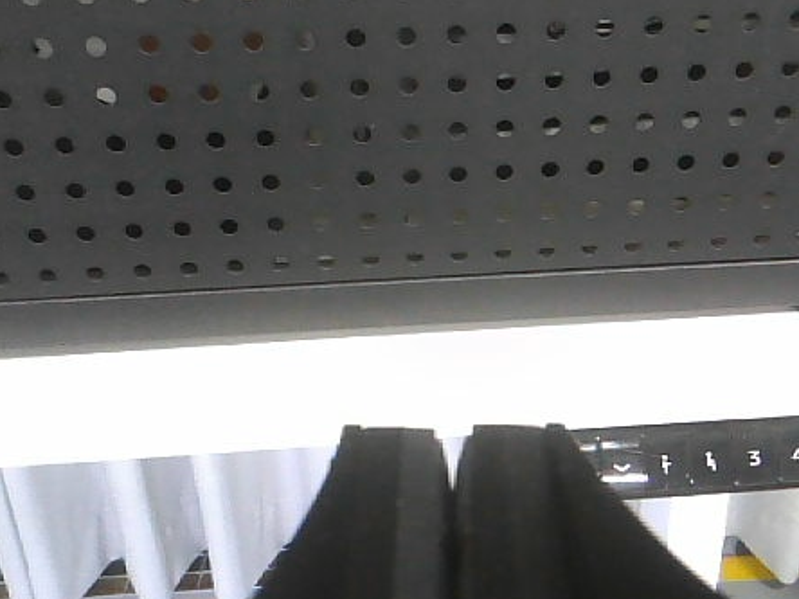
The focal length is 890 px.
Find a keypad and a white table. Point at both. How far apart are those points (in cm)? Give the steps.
Keypad: at (708, 459), depth: about 32.6 cm
White table: at (148, 380), depth: about 31.9 cm
Difference across the image: about 20.3 cm
Depth difference = 32.6 - 31.9 = 0.7 cm
Total distance = sqrt(difference across the image^2 + depth difference^2) = sqrt(20.3^2 + 0.7^2) = 20.3 cm
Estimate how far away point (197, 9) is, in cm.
27.2
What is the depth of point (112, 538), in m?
1.248
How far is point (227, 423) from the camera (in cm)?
31.5
